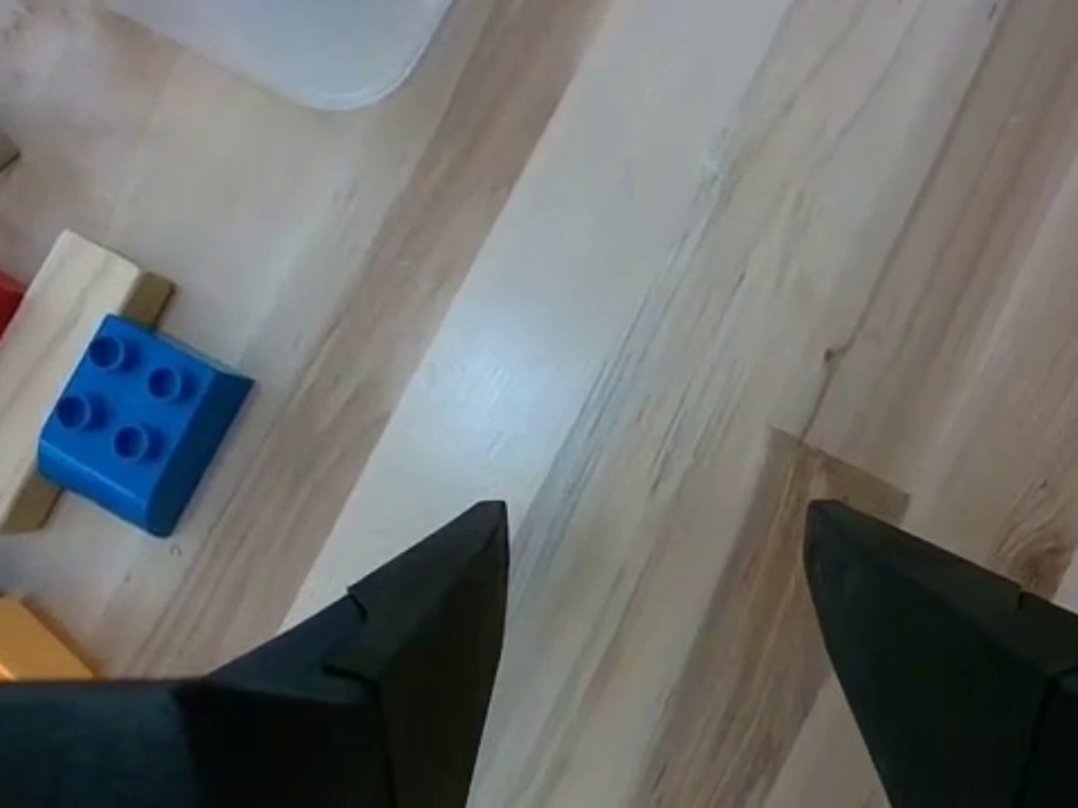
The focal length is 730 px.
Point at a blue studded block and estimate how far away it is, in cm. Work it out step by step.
Position in the image: (135, 429)
Endpoints: (96, 500), (180, 347)
Apparent size = sqrt((180 - 96)^2 + (500 - 347)^2) = 175 px
Actual size: about 4.3 cm
Depth = focal length * actual size / apparent size = 730 * 4.3 / 175 = 17.9 cm
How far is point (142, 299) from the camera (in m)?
0.187
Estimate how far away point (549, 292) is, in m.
0.195
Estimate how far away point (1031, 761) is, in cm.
6.0
